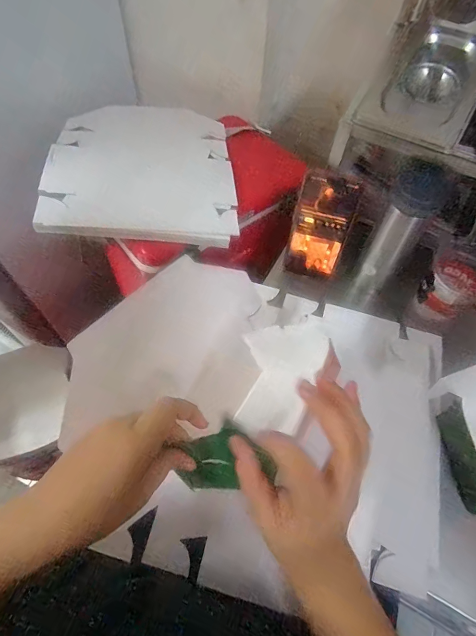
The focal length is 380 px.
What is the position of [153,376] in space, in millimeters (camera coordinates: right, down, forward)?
(-86, 59, 382)

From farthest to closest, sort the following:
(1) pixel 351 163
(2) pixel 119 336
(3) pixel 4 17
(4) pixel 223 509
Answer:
1. (3) pixel 4 17
2. (1) pixel 351 163
3. (4) pixel 223 509
4. (2) pixel 119 336

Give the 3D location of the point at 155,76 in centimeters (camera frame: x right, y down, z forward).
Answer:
(-17.4, -50.9, 77.4)

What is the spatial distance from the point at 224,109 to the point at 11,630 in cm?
84.5

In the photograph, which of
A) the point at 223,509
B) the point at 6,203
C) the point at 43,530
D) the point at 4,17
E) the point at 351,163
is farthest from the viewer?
the point at 6,203

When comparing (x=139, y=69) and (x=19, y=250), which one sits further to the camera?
(x=19, y=250)

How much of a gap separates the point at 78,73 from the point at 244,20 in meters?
0.428

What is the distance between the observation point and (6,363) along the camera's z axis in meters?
0.761

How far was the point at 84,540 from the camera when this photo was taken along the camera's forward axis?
28.2 cm

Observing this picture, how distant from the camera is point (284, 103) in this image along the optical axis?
0.772 meters

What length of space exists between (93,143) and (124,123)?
0.079 metres

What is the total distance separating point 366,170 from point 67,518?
1.523 feet

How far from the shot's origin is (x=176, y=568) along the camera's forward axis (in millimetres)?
393

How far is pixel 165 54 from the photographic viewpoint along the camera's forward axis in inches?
29.00

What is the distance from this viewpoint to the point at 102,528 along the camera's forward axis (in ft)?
0.942

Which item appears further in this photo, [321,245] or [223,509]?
[321,245]

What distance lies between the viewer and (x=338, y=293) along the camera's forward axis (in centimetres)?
60.6

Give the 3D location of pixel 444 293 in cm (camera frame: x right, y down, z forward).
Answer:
(26.8, -3.2, 49.4)

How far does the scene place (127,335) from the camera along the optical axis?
37.6 cm

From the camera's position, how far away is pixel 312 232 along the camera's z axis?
1.733 ft

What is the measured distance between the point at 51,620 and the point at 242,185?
0.620 meters

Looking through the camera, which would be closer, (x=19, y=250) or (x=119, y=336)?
(x=119, y=336)

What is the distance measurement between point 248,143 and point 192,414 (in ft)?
1.937
